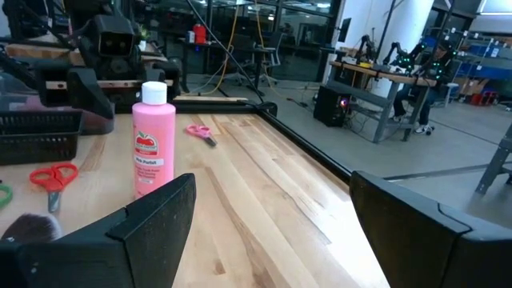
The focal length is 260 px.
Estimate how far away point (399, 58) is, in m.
3.123
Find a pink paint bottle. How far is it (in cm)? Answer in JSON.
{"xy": [154, 112], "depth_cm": 29.4}
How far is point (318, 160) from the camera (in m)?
0.548
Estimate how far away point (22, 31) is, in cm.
144.8
